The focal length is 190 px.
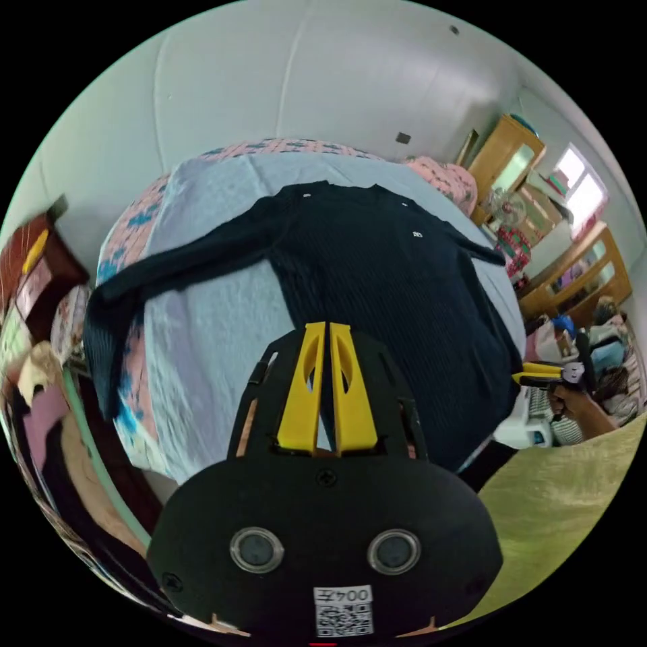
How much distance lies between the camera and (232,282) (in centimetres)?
28.3

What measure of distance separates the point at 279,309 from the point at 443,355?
0.293m

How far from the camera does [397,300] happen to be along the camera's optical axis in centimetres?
32.5

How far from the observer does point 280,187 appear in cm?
42.7

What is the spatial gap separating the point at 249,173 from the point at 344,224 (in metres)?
0.377

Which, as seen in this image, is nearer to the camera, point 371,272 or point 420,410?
point 420,410

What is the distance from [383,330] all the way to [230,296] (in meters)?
0.247

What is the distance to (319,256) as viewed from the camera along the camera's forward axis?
1.062ft

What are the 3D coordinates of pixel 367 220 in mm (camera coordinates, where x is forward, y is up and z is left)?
(414, 268, -102)

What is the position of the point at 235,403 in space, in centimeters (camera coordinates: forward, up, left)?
(21.7, -9.5, 11.6)

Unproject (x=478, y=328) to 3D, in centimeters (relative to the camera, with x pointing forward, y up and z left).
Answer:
(35.4, 0.2, -35.3)

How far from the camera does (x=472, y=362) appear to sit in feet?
1.016

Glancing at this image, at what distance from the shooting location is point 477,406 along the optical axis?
27.2 cm

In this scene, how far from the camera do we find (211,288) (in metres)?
0.271

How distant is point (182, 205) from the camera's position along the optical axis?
12.90 inches

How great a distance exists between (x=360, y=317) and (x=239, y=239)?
24.5 cm

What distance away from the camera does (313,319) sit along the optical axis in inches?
10.75

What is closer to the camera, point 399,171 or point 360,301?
point 360,301

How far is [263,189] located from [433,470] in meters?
0.590

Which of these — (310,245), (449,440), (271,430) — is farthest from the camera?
(310,245)

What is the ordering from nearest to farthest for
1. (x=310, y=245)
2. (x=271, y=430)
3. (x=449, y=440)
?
1. (x=271, y=430)
2. (x=449, y=440)
3. (x=310, y=245)

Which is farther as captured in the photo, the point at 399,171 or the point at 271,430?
the point at 399,171

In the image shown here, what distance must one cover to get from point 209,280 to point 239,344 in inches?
5.05
